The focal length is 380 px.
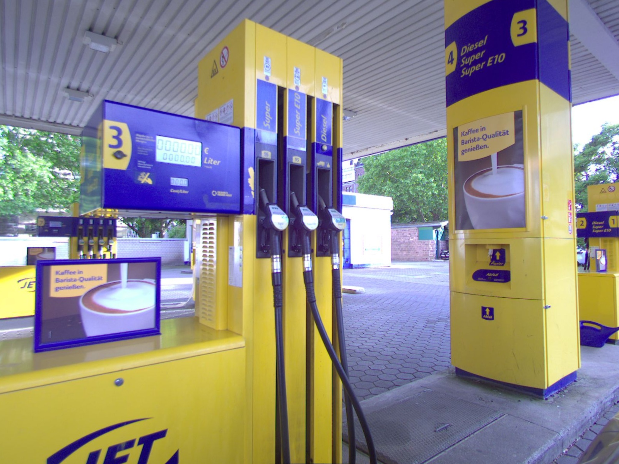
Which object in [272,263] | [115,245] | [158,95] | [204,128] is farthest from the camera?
[272,263]

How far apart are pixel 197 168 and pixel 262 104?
0.53m

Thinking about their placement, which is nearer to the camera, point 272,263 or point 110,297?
point 110,297

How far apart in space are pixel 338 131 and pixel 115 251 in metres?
7.04

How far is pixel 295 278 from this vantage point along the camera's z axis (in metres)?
10.6

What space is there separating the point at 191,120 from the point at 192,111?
3 cm

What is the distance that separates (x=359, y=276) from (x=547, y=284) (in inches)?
297

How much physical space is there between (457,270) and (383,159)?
35.8 meters

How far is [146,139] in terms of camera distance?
121cm

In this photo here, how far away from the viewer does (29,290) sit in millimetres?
6730

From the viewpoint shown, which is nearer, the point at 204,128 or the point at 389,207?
the point at 204,128

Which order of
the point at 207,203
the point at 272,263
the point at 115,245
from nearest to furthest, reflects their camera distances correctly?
1. the point at 207,203
2. the point at 115,245
3. the point at 272,263

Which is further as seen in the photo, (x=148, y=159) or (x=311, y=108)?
(x=311, y=108)

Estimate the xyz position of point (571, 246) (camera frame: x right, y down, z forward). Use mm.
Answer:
(2463, 132, 3573)

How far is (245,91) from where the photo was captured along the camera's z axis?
1660 mm

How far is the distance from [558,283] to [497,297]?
6919 mm

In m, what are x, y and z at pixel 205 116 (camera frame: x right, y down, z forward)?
(-0.41, -0.44, 1.52)

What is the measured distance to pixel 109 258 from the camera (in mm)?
7977

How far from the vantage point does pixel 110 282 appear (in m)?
7.90

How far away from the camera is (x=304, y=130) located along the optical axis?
1.83 metres

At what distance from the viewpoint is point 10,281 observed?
658 cm

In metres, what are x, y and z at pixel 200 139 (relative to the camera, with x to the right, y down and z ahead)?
(-0.40, -0.33, 1.41)

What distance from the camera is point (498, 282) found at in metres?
15.8
